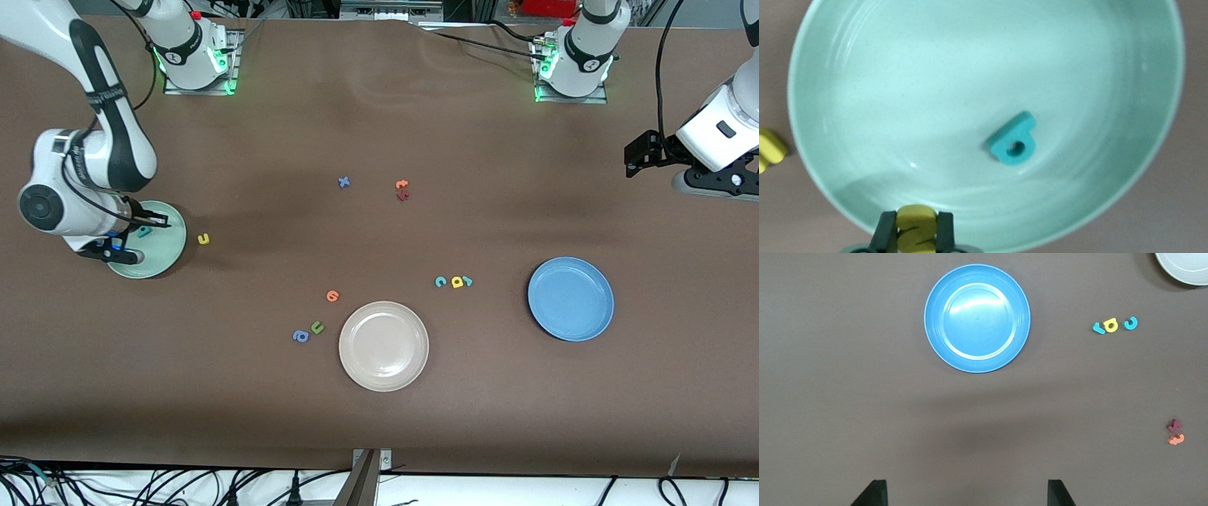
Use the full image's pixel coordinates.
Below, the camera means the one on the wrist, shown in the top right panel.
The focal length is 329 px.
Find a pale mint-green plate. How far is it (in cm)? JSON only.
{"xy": [880, 36], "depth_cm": 16.7}
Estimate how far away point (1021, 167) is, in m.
0.211
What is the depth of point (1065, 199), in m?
0.211
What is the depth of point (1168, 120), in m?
0.173
